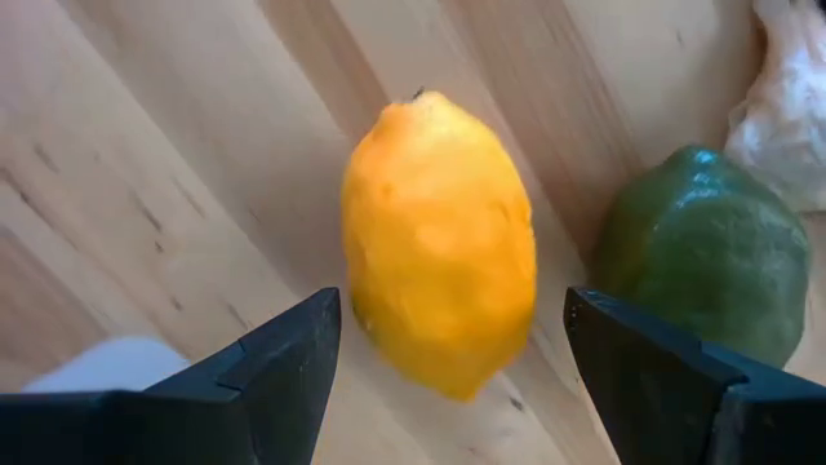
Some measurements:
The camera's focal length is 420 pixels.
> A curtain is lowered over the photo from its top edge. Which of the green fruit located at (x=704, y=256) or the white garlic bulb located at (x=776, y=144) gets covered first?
the white garlic bulb
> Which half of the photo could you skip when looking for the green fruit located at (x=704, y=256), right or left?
left
